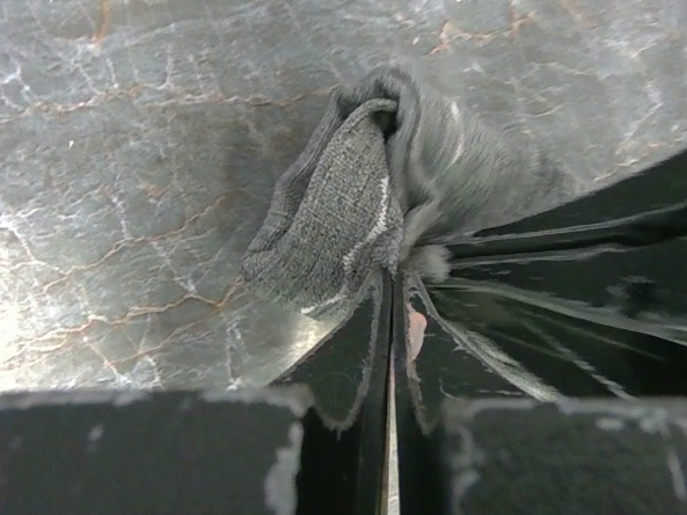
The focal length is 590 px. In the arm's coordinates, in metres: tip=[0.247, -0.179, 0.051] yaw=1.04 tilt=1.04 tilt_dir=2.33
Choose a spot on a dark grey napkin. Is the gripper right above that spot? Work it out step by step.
Dark grey napkin: pixel (409, 176)
Spot straight below the gripper: (339, 282)
Offset right in the picture ≈ 0.003 m
Offset up in the picture ≈ 0.027 m
Picture right, in the arm's axes = (cos(yaw), sin(yaw)) = (cos(1.04), sin(1.04)) = (0.506, 0.862)
Picture up, in the arm's axes = (-sin(yaw), cos(yaw)) = (-0.862, 0.506)
Move = offset right × picture right + offset up × picture up = 0.003 × (0.506, 0.862) + 0.027 × (-0.862, 0.506) = (-0.022, 0.016) m
New position = tip + move = (0.247, -0.179) + (-0.022, 0.016) = (0.225, -0.163) m
Length of the move = √((-0.022)² + 0.016²) = 0.027 m
Lined up (within 0.02 m)? 0.027 ≥ 0.02, so no
